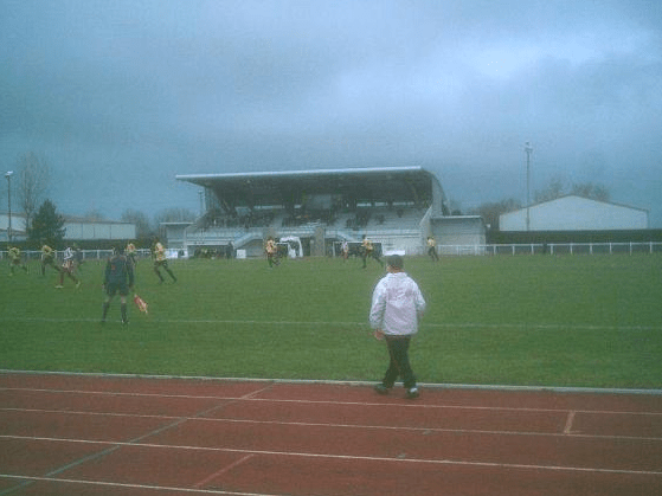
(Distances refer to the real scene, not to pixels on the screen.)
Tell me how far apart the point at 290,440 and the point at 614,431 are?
9.83 ft

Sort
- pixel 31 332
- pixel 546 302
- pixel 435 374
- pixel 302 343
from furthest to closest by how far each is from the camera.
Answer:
1. pixel 546 302
2. pixel 31 332
3. pixel 302 343
4. pixel 435 374

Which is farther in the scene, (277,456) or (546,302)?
(546,302)

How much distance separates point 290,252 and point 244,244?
10.3m

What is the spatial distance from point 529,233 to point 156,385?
202ft

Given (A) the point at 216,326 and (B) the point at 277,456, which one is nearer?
(B) the point at 277,456

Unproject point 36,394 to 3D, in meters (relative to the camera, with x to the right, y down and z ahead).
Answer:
(-3.57, 1.78, 9.28)

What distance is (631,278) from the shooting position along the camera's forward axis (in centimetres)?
2701

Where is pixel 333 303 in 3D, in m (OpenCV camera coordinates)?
(0.06, 1.41, 19.49)

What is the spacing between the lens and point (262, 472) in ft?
19.7

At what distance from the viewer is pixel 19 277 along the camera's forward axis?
3526 centimetres

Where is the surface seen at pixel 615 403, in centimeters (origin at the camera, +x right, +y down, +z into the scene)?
(308, 168, 835)

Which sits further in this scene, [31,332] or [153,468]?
[31,332]

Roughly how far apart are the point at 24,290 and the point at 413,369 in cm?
1994

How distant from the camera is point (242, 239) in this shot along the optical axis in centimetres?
7124

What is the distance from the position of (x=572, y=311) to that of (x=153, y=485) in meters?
12.8

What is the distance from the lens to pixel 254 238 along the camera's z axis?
235ft

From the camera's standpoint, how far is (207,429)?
24.5 ft

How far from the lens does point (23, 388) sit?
31.7ft

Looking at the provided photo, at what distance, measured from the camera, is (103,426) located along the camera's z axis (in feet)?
25.1

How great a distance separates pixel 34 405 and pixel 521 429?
17.6 feet

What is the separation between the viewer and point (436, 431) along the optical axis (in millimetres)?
7244

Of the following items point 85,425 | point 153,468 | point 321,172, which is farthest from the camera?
point 321,172
